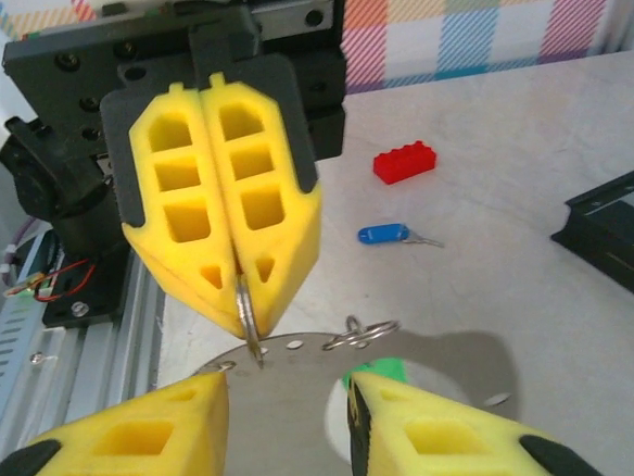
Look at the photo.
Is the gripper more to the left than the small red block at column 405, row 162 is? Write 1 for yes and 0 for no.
1

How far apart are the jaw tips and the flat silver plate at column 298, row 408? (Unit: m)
0.221

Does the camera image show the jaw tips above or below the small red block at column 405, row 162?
below

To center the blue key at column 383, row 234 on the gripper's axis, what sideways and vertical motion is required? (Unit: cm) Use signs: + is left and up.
-9.3, -10.5

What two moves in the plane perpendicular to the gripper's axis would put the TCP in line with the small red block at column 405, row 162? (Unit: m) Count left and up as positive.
-0.132, -0.063

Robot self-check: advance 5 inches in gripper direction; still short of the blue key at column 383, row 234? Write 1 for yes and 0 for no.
1

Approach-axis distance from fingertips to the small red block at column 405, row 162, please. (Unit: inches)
15.2

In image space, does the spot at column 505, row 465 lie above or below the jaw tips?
below

